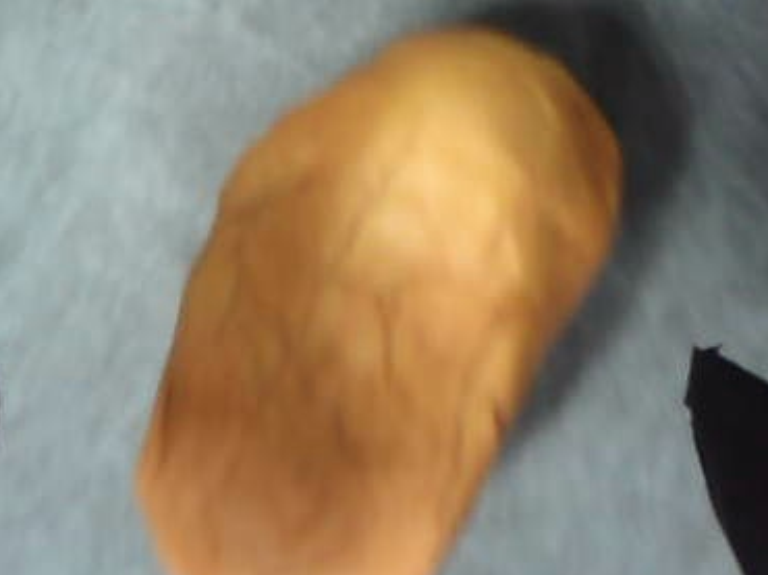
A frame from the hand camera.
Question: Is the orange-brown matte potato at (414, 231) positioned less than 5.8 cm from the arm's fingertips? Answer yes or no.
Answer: yes

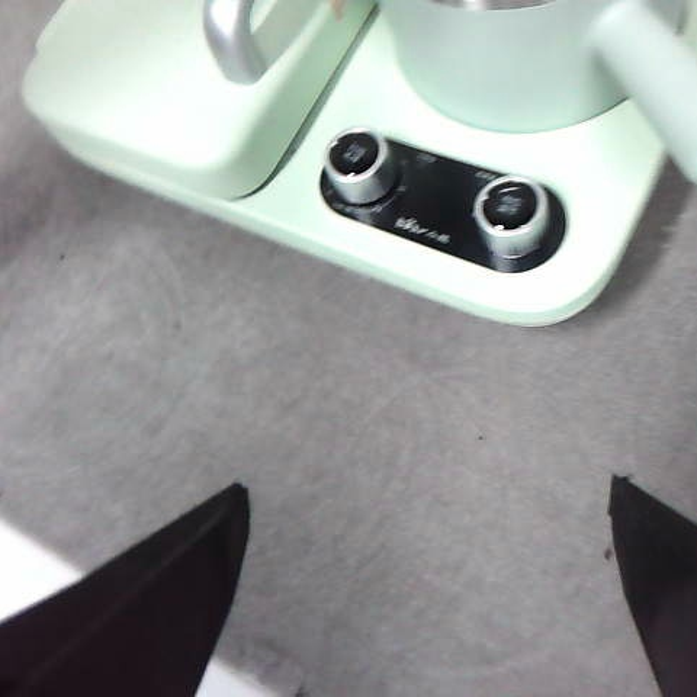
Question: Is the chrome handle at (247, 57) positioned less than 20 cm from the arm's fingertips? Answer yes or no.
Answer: no

